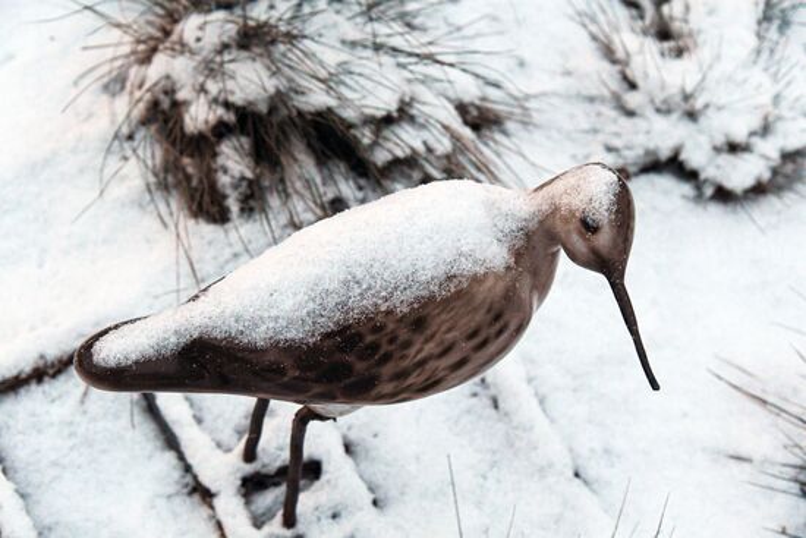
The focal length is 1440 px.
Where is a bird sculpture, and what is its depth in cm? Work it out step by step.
Location: (378, 301)
Opposite edges: (93, 384), (633, 217)
Size in the image = sqrt((633 - 93)^2 + (384 - 217)^2) = 565 px
Actual size: about 26.0 cm
Depth = focal length * actual size / size in the image = 1440 * 26.0 / 565 = 66.3 cm
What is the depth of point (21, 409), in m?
0.879
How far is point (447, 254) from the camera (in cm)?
66.8
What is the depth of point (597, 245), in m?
0.678
